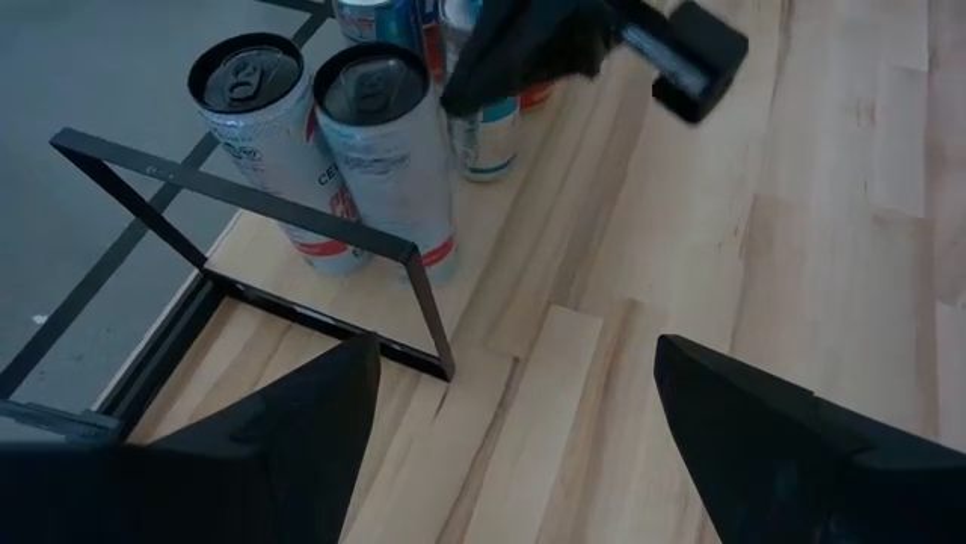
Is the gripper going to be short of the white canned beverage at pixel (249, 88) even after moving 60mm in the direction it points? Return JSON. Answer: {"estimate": true}
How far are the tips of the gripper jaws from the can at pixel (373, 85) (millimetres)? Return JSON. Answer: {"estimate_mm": 167}
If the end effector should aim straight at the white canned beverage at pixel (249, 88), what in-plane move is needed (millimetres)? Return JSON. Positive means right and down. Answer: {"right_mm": -120, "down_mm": -61}
